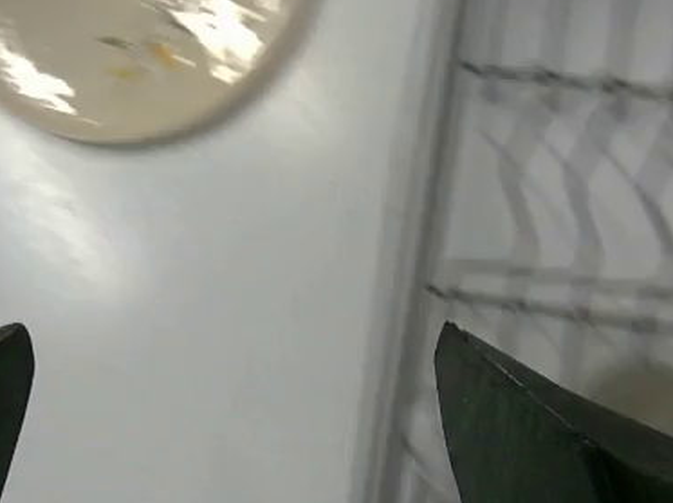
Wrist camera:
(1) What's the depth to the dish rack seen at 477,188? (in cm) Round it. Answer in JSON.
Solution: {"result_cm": 37}
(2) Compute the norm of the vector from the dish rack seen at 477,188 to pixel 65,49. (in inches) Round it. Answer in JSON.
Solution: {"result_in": 9}
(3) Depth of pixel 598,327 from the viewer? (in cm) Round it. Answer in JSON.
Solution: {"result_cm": 36}
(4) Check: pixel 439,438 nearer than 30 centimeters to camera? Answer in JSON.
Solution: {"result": false}
